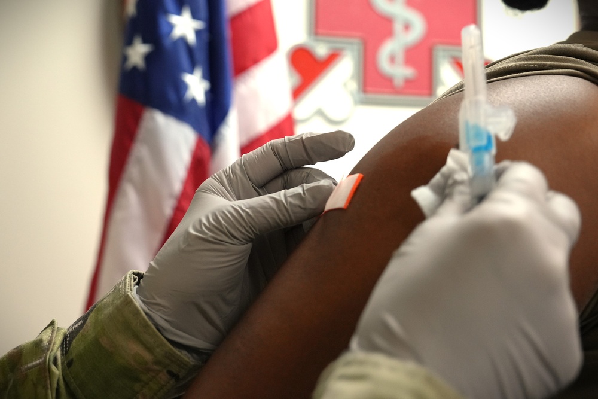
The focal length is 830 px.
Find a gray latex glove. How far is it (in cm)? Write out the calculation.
Pixel: (236, 238)
Opposite edges: (159, 329), (338, 130)
Size in the image = √((338 - 159)² + (329 - 130)²) = 268 px
Physical size ≈ 16.8 cm
Distance from the camera = focal length × physical size / size in the image = 830 × 16.8 / 268 = 52.0 cm
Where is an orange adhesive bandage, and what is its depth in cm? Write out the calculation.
Pixel: (343, 192)
Opposite edges: (325, 212), (360, 173)
Size in the image = √((360 - 325)² + (212 - 173)²) = 52 px
Physical size ≈ 3.1 cm
Distance from the camera = focal length × physical size / size in the image = 830 × 3.1 / 52 = 49.5 cm
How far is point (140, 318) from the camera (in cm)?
50.5
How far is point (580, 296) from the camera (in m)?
0.429
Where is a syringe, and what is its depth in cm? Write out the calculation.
Pixel: (480, 116)
Opposite edges: (472, 24), (486, 193)
Size in the image = √((486 - 472)² + (193 - 24)²) = 170 px
Physical size ≈ 7.9 cm
Distance from the camera = focal length × physical size / size in the image = 830 × 7.9 / 170 = 38.6 cm
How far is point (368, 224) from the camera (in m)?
0.467
